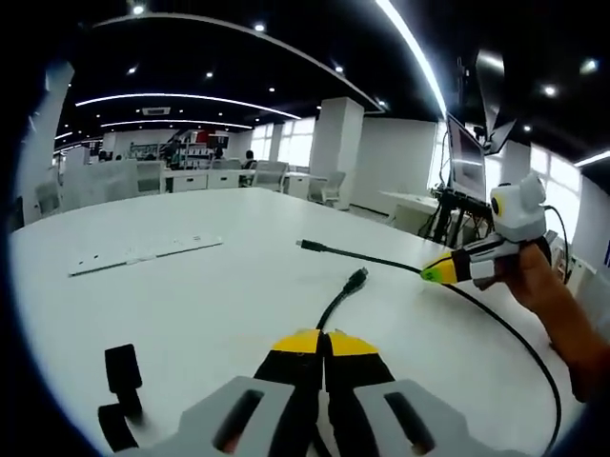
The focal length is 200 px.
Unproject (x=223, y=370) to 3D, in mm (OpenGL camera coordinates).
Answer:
(-67, -96, -106)

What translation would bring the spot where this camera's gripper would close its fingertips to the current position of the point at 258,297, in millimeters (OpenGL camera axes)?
(-60, -15, -72)

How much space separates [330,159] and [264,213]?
150.72 inches

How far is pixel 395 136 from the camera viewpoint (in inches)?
166.97

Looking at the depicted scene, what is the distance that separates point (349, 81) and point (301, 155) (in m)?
2.846

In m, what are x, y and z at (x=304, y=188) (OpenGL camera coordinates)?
(-0.222, 0.685, -2.964)

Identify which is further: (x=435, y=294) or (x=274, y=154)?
(x=274, y=154)

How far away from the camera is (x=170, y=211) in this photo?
0.426 m

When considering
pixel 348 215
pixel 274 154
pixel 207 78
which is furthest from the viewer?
pixel 274 154

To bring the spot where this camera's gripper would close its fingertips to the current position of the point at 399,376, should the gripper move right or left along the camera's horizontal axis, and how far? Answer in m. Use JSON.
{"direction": "right", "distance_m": 0.064}

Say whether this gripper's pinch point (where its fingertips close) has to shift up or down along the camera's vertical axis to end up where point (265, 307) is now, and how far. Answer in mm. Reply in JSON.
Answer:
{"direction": "down", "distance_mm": 21}

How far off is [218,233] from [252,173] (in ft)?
7.404

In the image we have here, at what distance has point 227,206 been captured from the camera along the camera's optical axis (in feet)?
1.811

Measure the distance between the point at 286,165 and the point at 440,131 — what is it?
3.644m

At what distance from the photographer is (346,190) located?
441.8 centimetres

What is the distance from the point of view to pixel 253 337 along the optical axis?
14.4cm

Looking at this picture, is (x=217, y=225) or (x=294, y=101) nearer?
(x=217, y=225)

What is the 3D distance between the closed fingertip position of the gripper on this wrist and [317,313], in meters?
0.068

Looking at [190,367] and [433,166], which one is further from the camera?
[433,166]

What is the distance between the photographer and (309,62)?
2403 mm

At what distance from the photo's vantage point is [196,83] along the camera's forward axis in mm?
2764

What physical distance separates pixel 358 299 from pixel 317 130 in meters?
4.571

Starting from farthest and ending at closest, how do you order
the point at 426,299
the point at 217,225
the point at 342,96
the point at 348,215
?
the point at 342,96 → the point at 348,215 → the point at 217,225 → the point at 426,299

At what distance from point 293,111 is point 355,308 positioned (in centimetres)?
611.0

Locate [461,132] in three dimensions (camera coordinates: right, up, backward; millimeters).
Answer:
(447, 320, -454)

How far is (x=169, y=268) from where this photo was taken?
20.5 cm

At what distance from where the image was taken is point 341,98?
360.4cm
